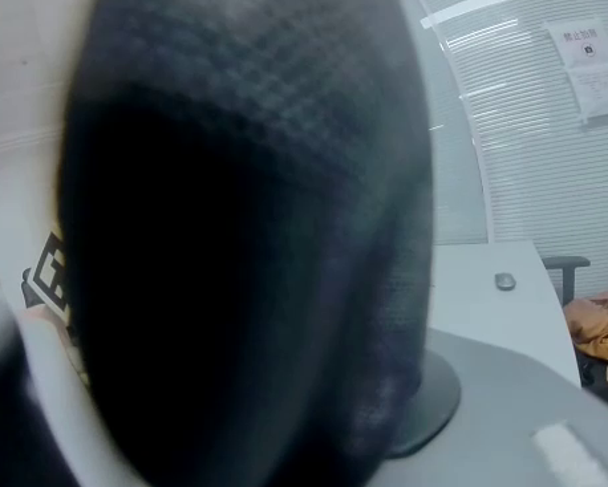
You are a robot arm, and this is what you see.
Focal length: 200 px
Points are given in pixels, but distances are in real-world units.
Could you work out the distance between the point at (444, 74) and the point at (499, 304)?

About 1037 mm.

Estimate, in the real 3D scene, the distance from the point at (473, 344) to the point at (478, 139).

That's roughly 874 mm.

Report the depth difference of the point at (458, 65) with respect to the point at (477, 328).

Something like 179 mm.

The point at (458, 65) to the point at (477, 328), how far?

My estimate is 1113 mm.

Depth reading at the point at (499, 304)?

Estimated at 403 mm.

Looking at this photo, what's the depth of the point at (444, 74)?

Close to 631 mm.

